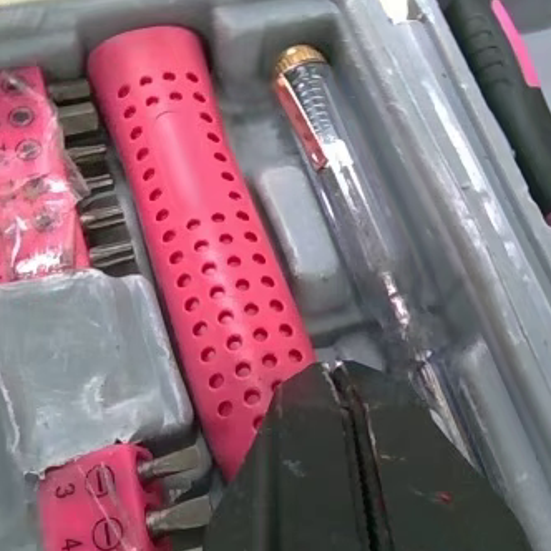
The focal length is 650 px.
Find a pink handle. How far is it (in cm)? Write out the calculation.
Position in the image: (195, 216)
Edge pixels: (151, 265), (262, 226)
Apparent size = sqrt((262 - 151)^2 + (265 - 226)^2) = 118 px
Physical size: about 2.1 cm
Distance from the camera = focal length * physical size / apparent size = 650 * 2.1 / 118 = 11.6 cm
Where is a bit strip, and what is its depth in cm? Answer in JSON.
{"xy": [10, 166], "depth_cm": 11.6}
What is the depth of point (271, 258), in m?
0.113
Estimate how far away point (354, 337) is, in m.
0.118
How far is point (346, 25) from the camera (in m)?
0.133
